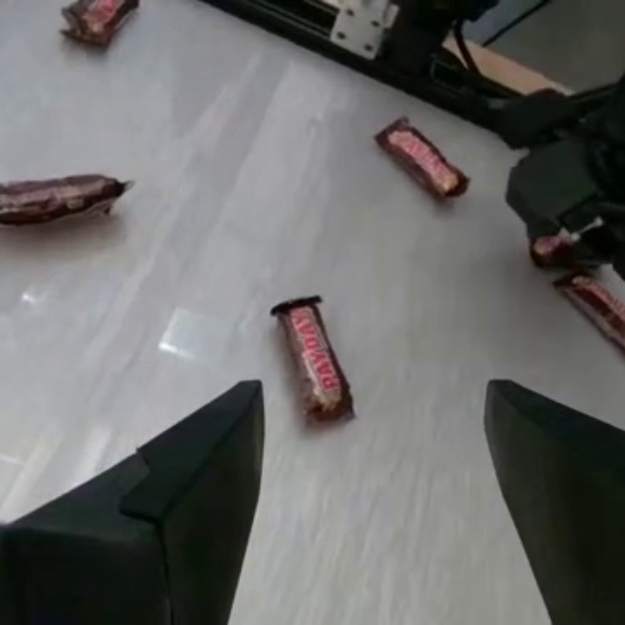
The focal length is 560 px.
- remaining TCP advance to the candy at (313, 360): 23.3 cm.
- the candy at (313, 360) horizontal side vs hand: Left.
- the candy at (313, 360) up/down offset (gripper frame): Down 9.3 cm.
